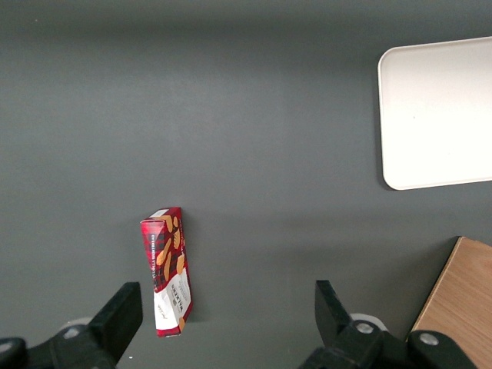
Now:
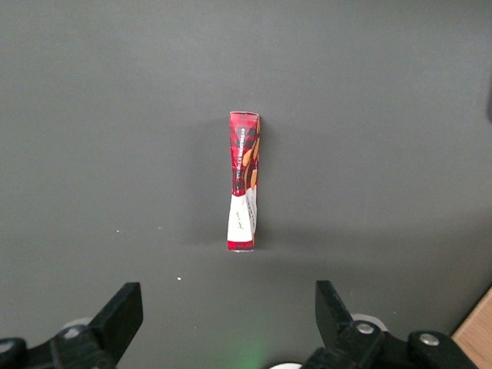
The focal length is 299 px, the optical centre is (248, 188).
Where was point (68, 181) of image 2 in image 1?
[19, 283]
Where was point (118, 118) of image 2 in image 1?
[57, 223]
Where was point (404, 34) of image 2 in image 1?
[293, 124]
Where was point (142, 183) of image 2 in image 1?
[86, 277]
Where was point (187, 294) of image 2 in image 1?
out of view
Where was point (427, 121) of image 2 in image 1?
[328, 192]
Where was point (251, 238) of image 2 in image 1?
[178, 323]
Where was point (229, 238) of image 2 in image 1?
[157, 327]
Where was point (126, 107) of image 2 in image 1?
[63, 213]
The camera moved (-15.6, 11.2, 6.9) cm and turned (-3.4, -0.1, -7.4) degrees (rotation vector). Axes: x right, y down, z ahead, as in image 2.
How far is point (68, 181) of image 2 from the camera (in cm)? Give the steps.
Match in image 1: (19, 283)
Lens distortion: small
With the camera's turn undone = (19, 283) rotated by (3.4, 0.1, 7.4) degrees = (14, 234)
Disparity in x = 14 - 68 = -54 px
Pixels from centre = 14 - 248 = -234 px
Depth = (focal length · move right - pixels from centre · move ahead) / disparity = (299 · (-15.6) - (-234) · 6.9) / (-54) = (-4664.4 - (-1614.6)) / (-54) = -3049.8 / (-54) = 56.5 cm
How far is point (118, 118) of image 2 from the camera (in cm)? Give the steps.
Match in image 1: (57, 223)
Lens distortion: small
With the camera's turn undone = (57, 223) rotated by (3.4, 0.1, 7.4) degrees = (56, 180)
Disparity in x = 56 - 118 = -62 px
Pixels from centre = 56 - 248 = -192 px
Depth = (focal length · move right - pixels from centre · move ahead) / disparity = (299 · (-15.6) - (-192) · 6.9) / (-62) = (-4664.4 - (-1324.8)) / (-62) = -3339.6 / (-62) = 53.9 cm
